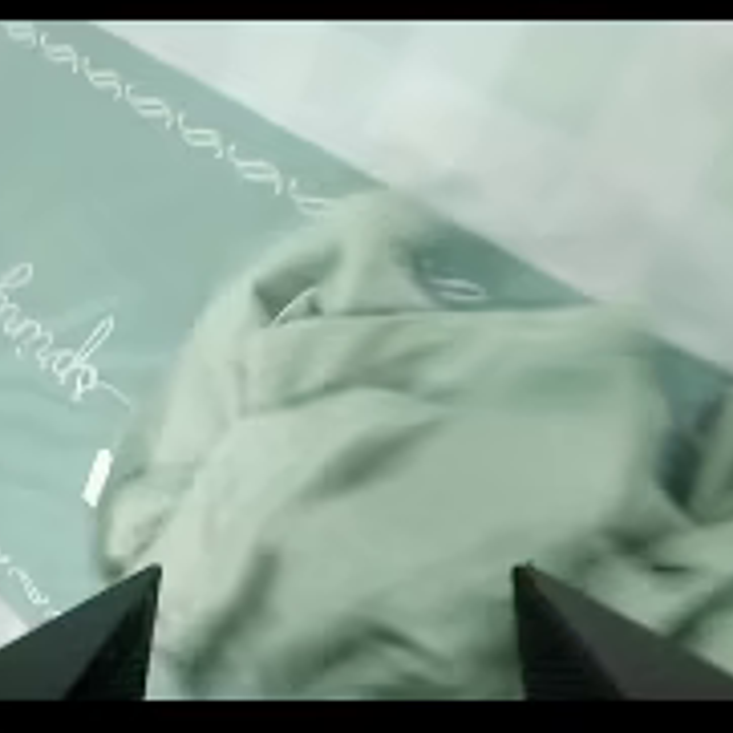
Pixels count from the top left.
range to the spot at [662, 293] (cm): 27.1
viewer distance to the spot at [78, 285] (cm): 42.4
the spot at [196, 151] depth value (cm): 38.2
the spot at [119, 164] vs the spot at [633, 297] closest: spot at [633, 297]
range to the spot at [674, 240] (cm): 27.0
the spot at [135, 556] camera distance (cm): 38.5
